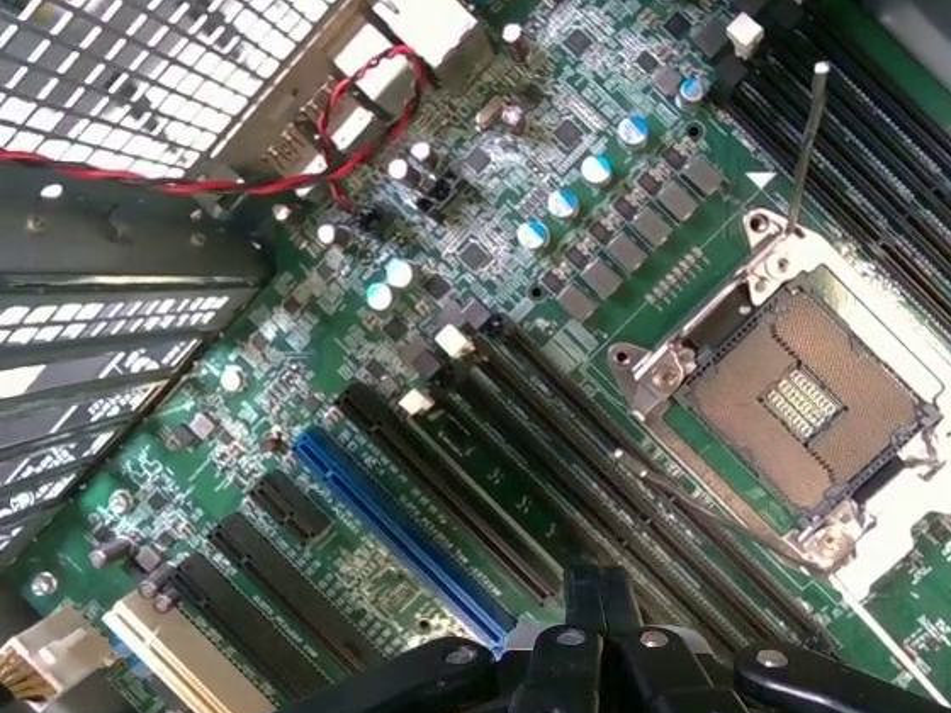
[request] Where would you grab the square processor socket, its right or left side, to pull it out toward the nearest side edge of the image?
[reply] Right
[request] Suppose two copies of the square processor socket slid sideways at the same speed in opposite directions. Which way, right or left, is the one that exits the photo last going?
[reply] Left
